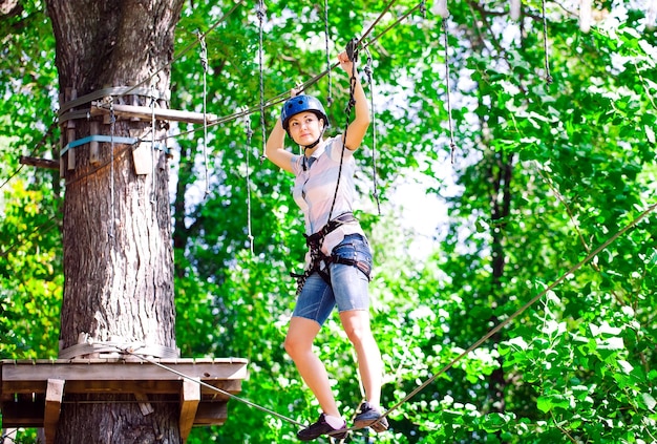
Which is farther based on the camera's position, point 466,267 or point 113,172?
point 466,267

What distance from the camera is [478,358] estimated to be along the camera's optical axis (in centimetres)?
1562

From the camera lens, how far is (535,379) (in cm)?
1091

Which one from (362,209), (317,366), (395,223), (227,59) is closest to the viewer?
(317,366)

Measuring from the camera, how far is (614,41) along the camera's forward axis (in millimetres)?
12290

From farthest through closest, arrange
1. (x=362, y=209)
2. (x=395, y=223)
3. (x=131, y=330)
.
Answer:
1. (x=395, y=223)
2. (x=362, y=209)
3. (x=131, y=330)

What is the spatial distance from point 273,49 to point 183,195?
8.86 m

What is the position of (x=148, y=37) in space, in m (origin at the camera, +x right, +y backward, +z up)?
(-1.07, -10.51, 1.09)

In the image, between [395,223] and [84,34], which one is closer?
[84,34]

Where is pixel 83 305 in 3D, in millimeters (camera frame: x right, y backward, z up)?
(-1312, -9500, -450)

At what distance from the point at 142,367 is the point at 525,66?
15.3ft

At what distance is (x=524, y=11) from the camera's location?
764 inches

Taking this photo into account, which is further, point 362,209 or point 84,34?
point 362,209

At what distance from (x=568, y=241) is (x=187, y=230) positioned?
356 inches

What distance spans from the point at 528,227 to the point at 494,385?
230cm

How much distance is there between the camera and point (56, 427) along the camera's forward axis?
917 centimetres

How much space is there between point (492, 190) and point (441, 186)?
5.17 metres

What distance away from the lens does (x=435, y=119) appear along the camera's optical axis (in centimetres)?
2022

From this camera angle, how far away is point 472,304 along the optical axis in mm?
24946

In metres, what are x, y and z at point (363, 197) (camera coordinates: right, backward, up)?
(0.42, -21.26, 0.29)

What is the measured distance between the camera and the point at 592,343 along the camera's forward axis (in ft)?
33.1

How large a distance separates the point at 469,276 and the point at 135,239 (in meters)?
15.6

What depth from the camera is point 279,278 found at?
18919 mm
